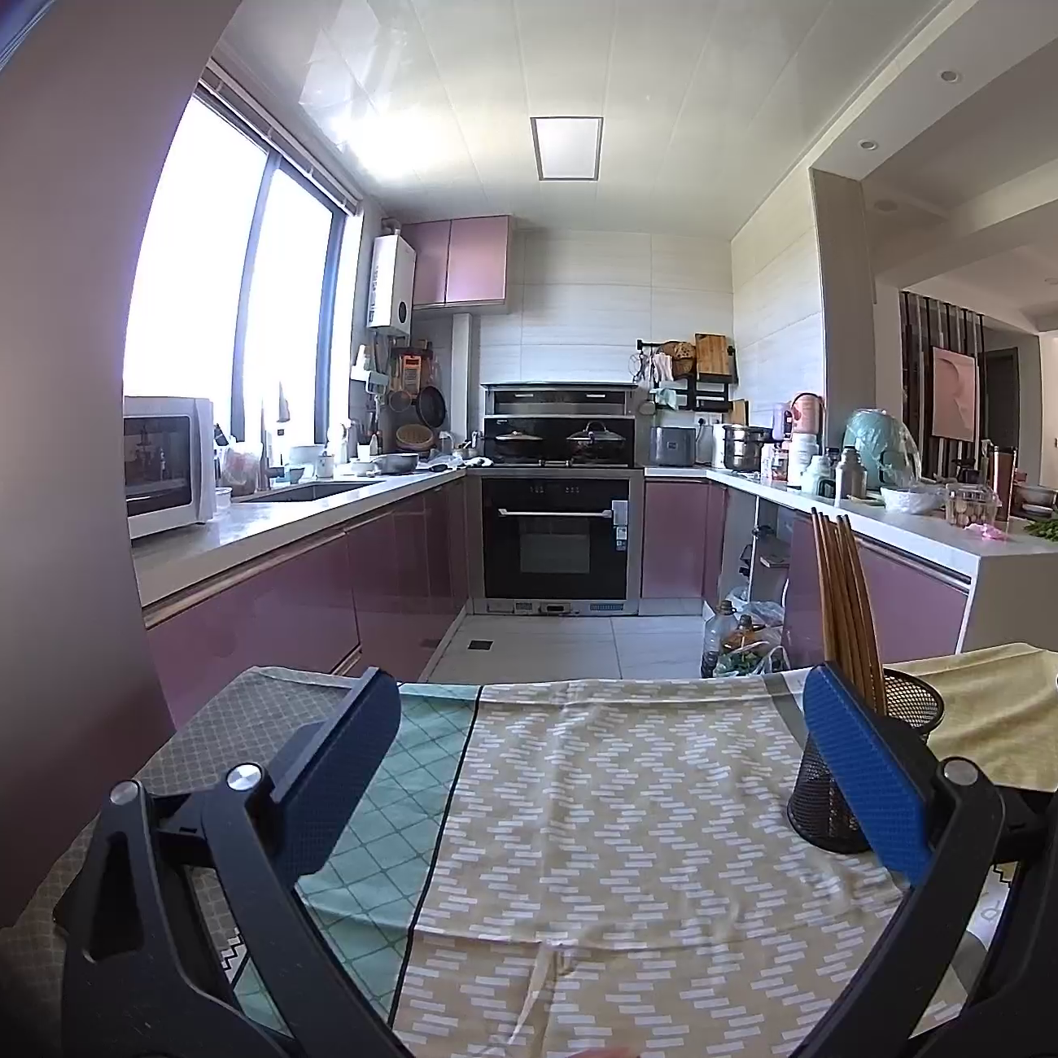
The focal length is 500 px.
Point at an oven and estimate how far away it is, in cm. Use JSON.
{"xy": [554, 538], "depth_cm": 259.3}
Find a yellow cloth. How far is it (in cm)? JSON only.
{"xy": [1006, 718], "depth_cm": 33.9}
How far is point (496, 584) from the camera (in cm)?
262.3
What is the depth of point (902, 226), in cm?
223.7
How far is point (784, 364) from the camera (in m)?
2.251
